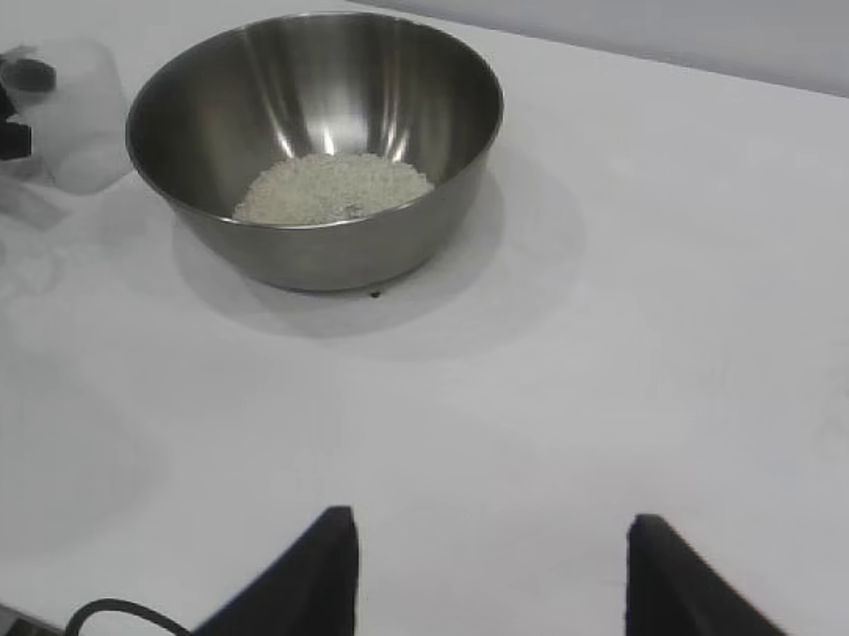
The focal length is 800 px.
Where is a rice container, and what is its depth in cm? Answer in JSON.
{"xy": [314, 141], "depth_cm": 51.6}
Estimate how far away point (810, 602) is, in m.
0.354
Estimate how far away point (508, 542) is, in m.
0.370
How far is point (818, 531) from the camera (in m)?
0.374
